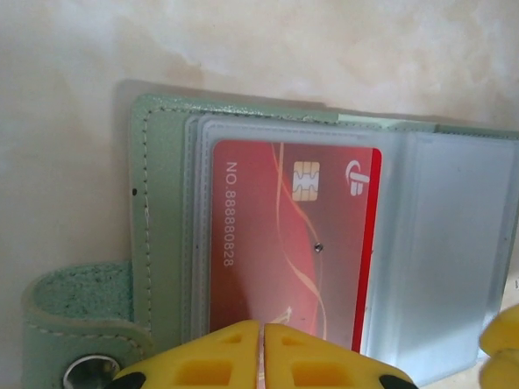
> If the arms must not cross, with one working from the image's left and the other from its right, which object goes to the left arm, the flat empty sleeves at pixel 458,254 or the red credit card at pixel 283,254?
the red credit card
> Is the red credit card at pixel 283,254's pixel column index in the image lower than the flat empty sleeves at pixel 458,254's?
yes
> Does moving the card holder at pixel 160,158 to the image centre require increasing its x-coordinate?
yes
> In a 1x2 grid whose cells are indexed by decreasing x, which cell contains the card holder at pixel 160,158, column 1 or column 0?
column 1
